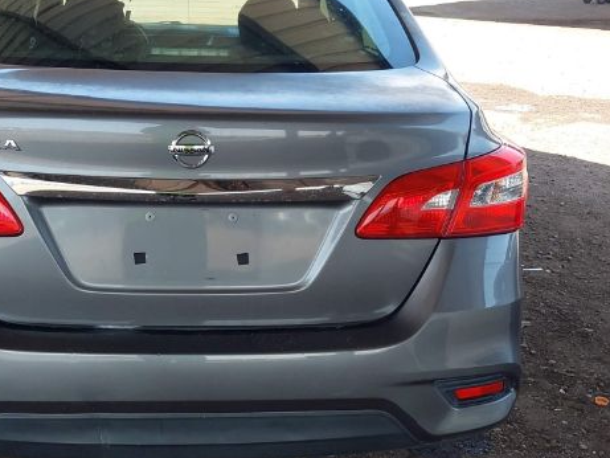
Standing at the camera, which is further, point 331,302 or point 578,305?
point 578,305

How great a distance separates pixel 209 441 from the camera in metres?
2.11

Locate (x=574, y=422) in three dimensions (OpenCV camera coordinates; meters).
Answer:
(0.99, 0.72, 3.38)

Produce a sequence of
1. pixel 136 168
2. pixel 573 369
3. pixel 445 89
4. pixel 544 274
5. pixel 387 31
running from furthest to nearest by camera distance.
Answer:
pixel 544 274 > pixel 573 369 > pixel 387 31 > pixel 445 89 > pixel 136 168

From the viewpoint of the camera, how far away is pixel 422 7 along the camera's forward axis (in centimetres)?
2180

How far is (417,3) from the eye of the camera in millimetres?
22906

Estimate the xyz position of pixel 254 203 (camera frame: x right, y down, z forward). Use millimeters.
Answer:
(-118, -60, 2072)

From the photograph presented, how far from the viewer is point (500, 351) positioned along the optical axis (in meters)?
2.29

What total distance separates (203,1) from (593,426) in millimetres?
2179

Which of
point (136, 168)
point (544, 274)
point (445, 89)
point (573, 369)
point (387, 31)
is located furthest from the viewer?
point (544, 274)

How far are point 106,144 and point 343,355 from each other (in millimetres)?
739

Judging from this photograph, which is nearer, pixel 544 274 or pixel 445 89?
pixel 445 89

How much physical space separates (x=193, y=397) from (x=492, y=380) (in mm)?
765

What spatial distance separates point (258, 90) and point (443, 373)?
84cm

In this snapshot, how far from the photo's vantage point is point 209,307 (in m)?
2.11

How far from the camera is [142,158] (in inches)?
79.1

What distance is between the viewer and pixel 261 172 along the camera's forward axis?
2048mm

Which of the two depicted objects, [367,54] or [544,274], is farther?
[544,274]

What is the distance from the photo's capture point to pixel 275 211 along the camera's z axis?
2088 mm

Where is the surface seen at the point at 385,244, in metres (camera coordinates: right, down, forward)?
(0.19, 0.04, 2.16)

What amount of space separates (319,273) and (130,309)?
459mm

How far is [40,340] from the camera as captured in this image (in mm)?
2053

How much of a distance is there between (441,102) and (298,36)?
68 cm
